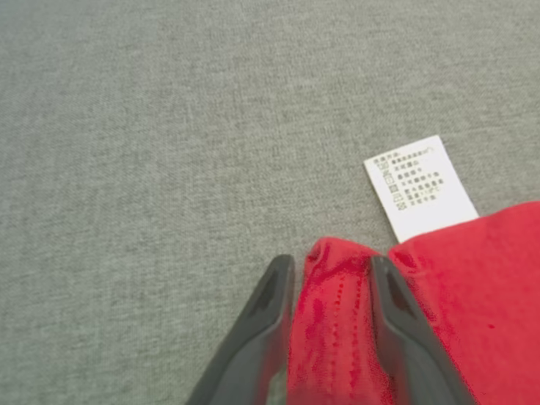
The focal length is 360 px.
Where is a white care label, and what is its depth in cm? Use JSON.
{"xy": [420, 186], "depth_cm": 11.3}
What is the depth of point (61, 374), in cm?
9.2
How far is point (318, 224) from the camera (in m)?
0.109
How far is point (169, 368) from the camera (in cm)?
9.2
